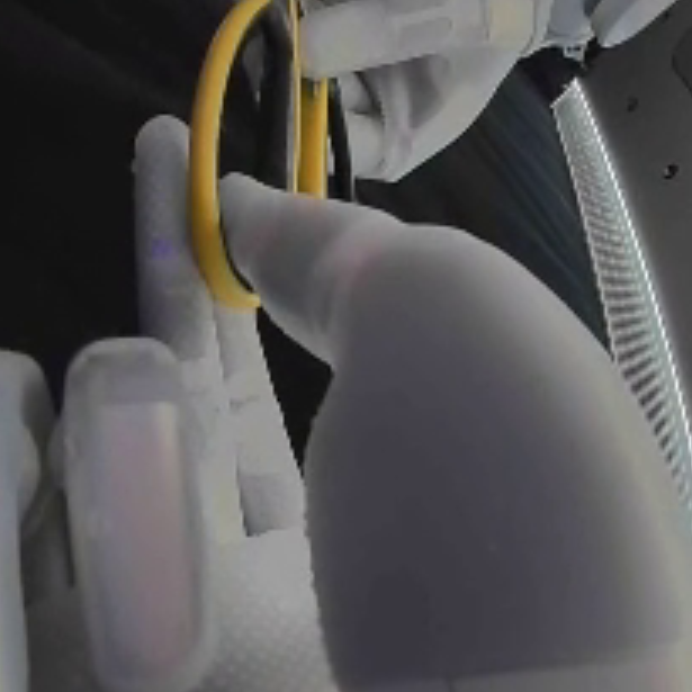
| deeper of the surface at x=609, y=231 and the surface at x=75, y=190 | The surface at x=609, y=231 |
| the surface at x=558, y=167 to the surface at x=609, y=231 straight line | 1 ft |
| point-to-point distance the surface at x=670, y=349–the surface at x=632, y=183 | 2 ft |
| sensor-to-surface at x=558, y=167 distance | 6 ft |
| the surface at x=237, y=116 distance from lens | 2 ft |
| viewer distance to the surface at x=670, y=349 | 5 ft |
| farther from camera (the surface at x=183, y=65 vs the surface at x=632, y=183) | The surface at x=632, y=183 |
